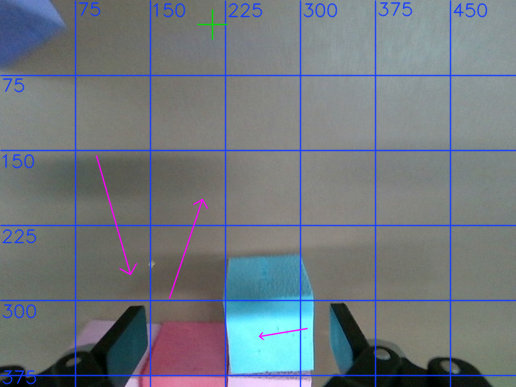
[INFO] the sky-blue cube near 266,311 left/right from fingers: right by 1.5cm
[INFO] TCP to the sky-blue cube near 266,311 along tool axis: 2.4cm
